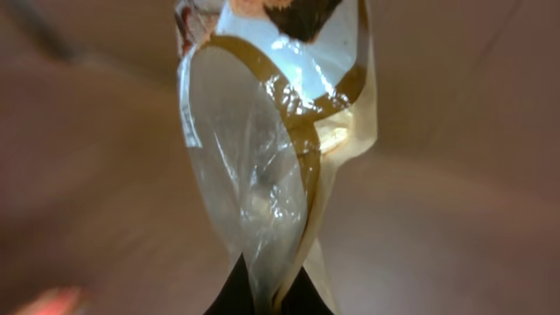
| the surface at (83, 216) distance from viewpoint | 42 cm |
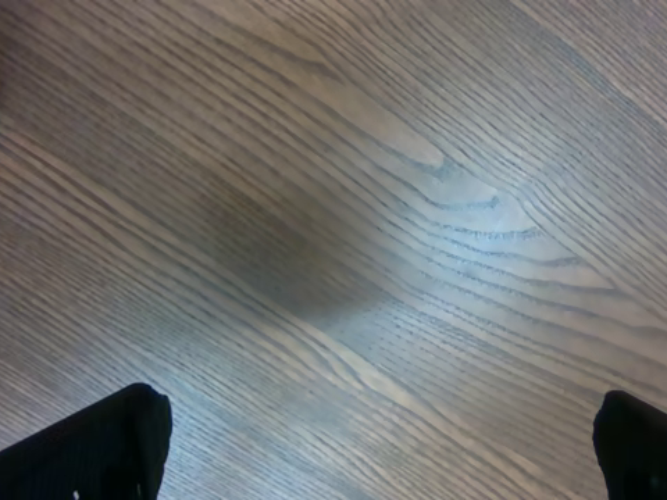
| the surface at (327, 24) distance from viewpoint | 24 cm |
